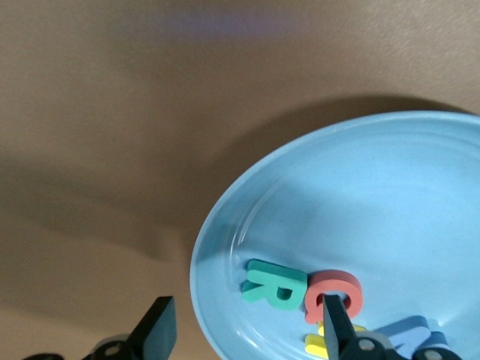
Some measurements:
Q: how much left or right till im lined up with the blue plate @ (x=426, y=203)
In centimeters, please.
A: 8.5 centimeters right, more or less.
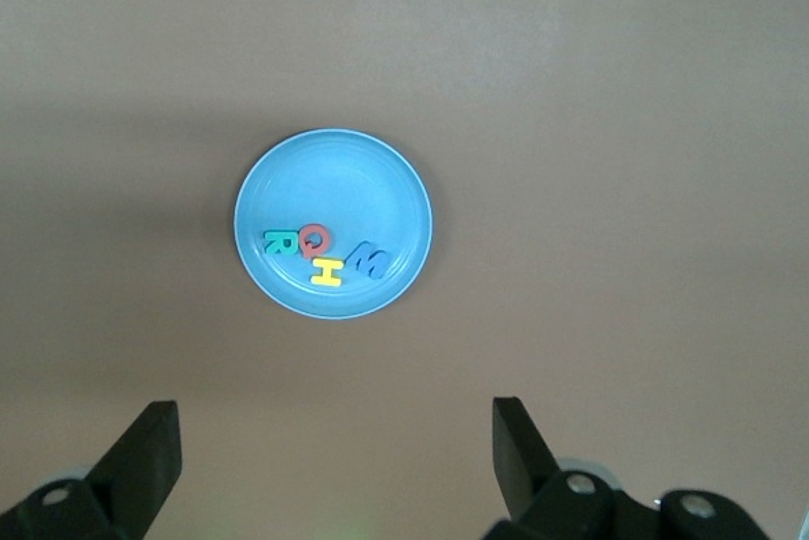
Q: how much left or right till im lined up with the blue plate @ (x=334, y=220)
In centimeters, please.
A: 2.5 centimeters left, more or less.
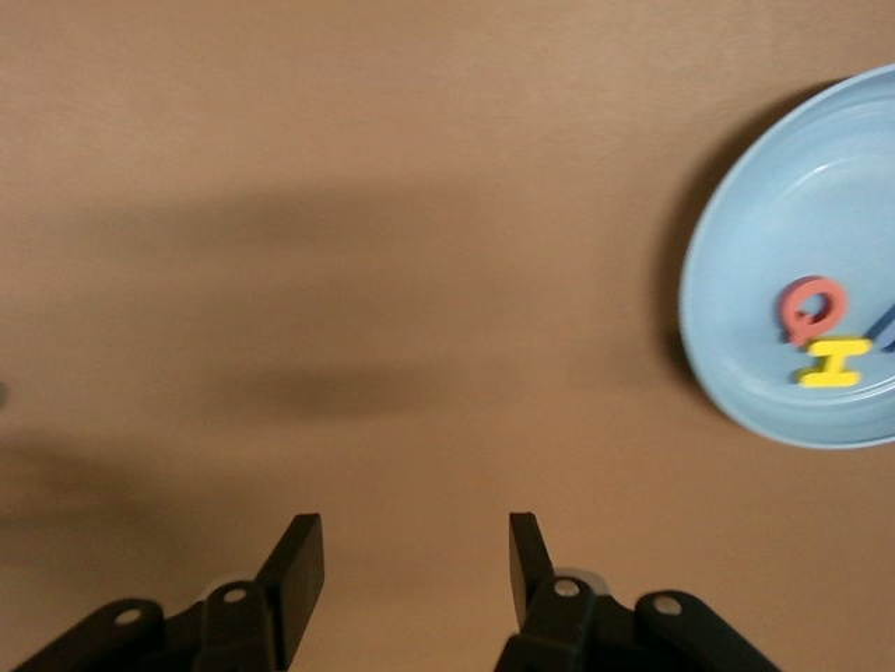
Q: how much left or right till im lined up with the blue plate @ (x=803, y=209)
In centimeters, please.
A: 19.5 centimeters right, more or less.
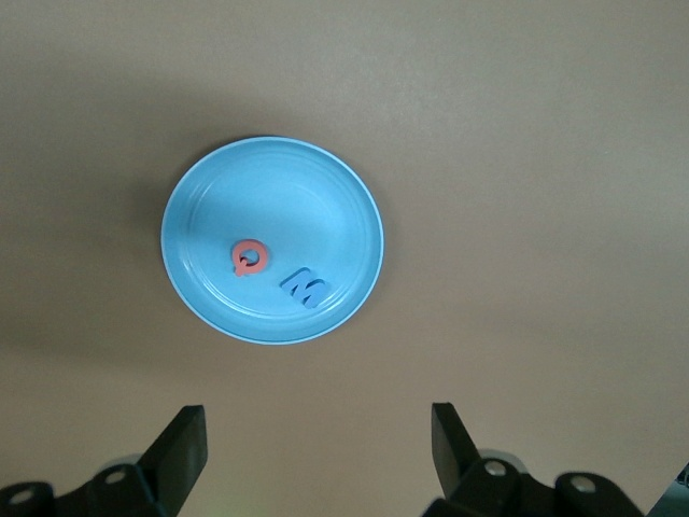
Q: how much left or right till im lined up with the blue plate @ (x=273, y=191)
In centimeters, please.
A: 5.3 centimeters left, more or less.
